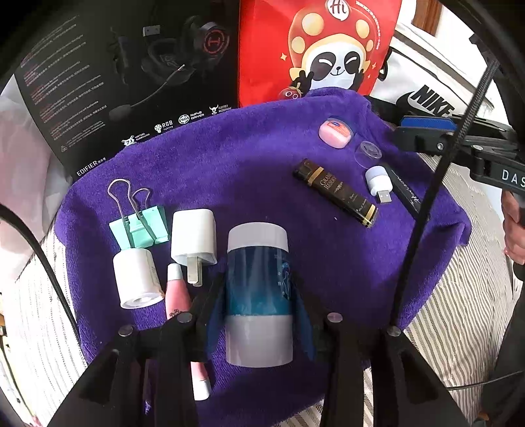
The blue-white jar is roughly 3.2 centimetres across.
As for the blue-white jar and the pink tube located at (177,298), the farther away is the pink tube.
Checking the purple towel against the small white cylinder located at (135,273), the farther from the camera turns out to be the purple towel.
